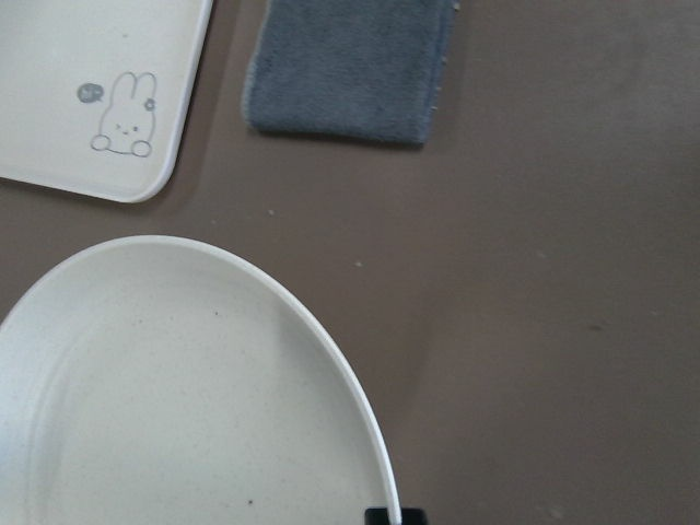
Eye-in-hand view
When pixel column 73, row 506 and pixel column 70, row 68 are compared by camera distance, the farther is pixel column 70, row 68.
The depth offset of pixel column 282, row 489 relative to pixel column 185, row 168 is -0.18 meters.
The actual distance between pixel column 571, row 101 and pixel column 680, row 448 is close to 0.18 meters.
